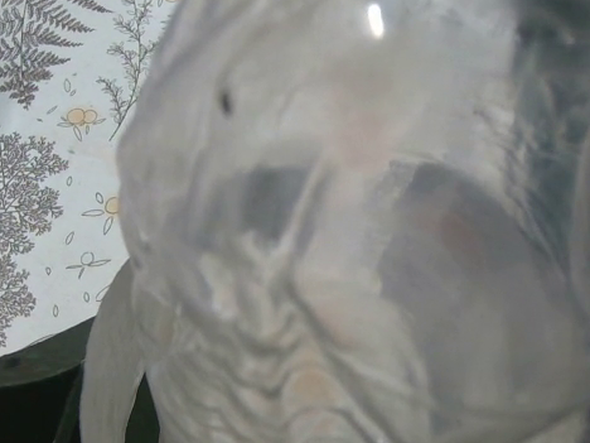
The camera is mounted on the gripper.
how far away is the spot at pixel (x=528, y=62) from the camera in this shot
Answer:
26.7 centimetres.
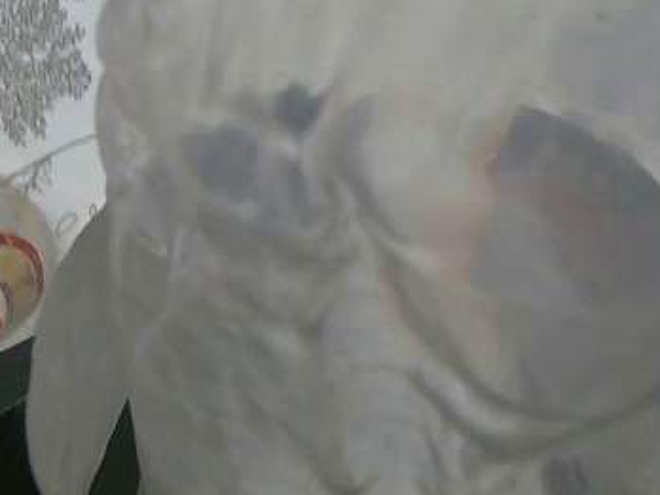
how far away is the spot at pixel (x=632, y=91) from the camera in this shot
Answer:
24.1 centimetres.
